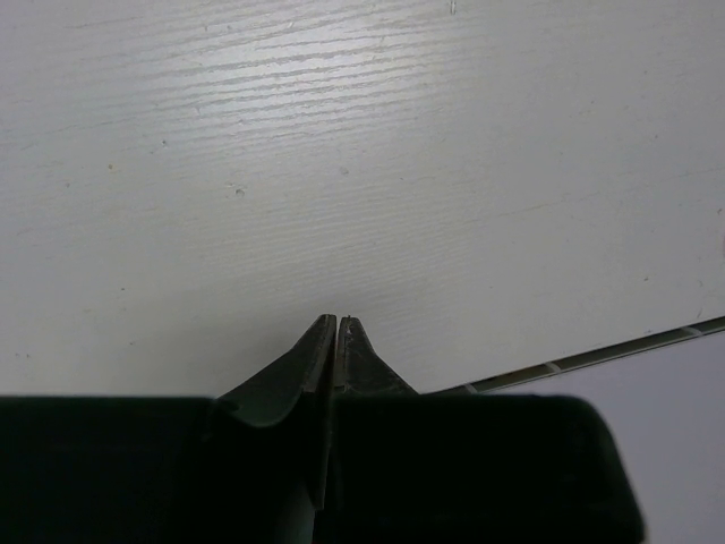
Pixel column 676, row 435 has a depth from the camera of 289 millimetres.
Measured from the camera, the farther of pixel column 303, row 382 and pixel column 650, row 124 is pixel column 650, row 124.
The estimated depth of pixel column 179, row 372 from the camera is 238 millimetres.
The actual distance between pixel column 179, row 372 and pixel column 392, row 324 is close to 118 millimetres.
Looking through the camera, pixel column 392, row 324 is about 249 millimetres away.
